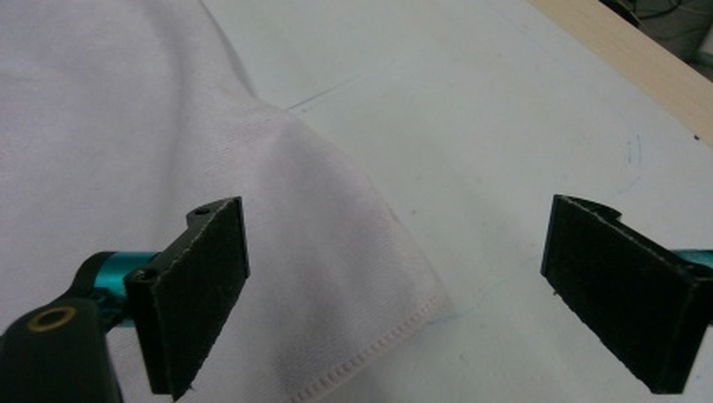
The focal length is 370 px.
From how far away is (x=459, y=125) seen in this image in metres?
0.20

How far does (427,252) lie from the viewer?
0.17 metres

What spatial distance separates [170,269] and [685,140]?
0.25 m

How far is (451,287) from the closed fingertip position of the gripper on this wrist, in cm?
6.4

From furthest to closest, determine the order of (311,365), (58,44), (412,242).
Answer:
(58,44) > (412,242) > (311,365)

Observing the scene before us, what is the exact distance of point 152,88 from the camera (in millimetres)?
203

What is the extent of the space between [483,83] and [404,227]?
4.12 inches

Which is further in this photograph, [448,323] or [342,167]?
[342,167]

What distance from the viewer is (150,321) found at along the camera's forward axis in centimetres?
6.3

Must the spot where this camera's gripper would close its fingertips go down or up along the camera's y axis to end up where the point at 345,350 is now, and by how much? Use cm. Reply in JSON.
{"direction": "down", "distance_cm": 5.3}

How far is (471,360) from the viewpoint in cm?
14.5

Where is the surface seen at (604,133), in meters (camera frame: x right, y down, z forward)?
(0.135, -0.037, 0.198)

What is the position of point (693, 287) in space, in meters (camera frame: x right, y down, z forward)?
(0.056, 0.015, 0.061)

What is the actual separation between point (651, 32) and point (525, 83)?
4.506 feet

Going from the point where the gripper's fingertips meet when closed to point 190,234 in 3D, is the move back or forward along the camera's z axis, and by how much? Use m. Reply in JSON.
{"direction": "back", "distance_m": 0.033}

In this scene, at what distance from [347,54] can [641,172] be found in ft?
0.56

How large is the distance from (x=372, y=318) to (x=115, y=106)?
17.6cm

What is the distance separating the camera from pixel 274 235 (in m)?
0.17

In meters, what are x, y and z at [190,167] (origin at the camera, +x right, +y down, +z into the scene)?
(-0.082, -0.017, 0.179)

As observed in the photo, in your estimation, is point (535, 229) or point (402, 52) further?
point (402, 52)

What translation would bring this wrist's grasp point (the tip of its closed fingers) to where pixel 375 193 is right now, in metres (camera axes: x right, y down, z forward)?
(0.000, -0.010, 0.058)

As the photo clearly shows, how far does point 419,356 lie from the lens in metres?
0.14

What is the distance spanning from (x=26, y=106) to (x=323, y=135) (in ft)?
0.52

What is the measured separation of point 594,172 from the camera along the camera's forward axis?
0.610 feet

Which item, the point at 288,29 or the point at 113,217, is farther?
the point at 288,29

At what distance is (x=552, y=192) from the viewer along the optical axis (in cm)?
18.0

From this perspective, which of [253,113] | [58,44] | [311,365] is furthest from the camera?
[58,44]
